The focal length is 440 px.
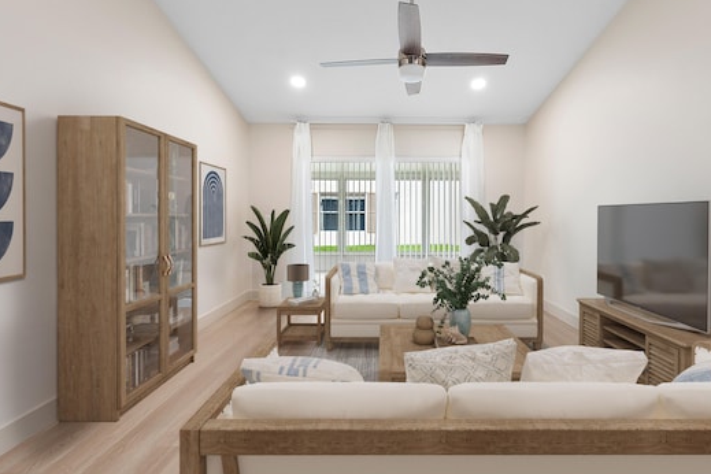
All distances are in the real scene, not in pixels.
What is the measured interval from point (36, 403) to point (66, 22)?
2.35 meters

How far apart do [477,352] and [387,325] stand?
7.81 feet

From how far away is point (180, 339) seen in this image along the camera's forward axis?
12.5 ft

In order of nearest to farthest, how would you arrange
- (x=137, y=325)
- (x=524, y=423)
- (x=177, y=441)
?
(x=524, y=423), (x=177, y=441), (x=137, y=325)

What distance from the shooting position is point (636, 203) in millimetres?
3588

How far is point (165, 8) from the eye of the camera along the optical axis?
159 inches

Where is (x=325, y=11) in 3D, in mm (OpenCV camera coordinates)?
(-273, -2095, 4020)

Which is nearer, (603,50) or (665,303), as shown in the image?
(665,303)

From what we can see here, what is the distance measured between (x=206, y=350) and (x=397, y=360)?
7.37 ft

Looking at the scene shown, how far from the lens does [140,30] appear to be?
148 inches

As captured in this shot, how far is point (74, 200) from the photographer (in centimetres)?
284

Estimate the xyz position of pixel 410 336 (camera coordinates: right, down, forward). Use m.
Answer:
(0.43, 0.76, 3.37)

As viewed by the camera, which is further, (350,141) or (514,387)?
(350,141)

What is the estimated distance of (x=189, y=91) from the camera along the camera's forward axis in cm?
467

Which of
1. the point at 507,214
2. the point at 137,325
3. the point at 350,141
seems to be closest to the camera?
the point at 137,325

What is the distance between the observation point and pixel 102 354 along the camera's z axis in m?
2.84

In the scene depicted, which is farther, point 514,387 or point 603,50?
point 603,50

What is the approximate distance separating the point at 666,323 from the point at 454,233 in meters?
3.65

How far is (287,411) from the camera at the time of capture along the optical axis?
4.18 feet

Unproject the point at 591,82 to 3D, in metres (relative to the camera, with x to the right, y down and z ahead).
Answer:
(2.47, -1.61, 4.37)

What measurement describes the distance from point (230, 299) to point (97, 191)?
10.6ft

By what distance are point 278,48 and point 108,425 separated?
145 inches

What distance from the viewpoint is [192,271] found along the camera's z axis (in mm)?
3986
